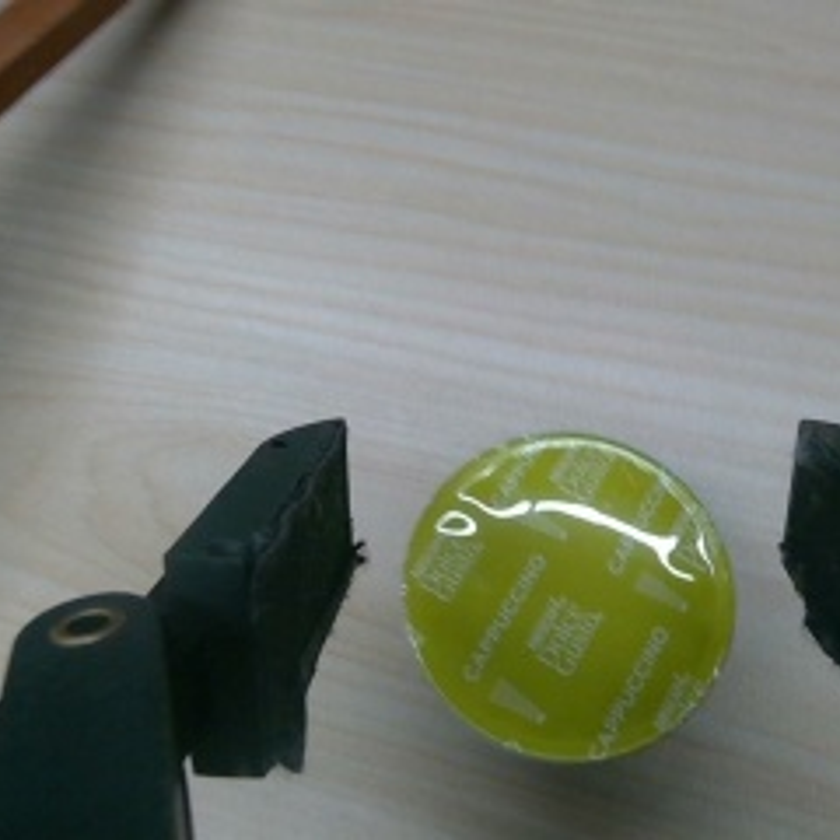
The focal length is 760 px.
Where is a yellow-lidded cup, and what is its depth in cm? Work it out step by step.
Location: (568, 565)
Edge pixels: (407, 598), (733, 598)
Span in the image = 733 − 407 = 326 px
Physical span ≈ 5.1 cm
Distance = focal length × physical span ÷ span in the image = 760 × 5.1 ÷ 326 = 11.9 cm
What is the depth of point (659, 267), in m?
0.19
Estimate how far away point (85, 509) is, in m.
0.17
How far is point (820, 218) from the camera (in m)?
0.20
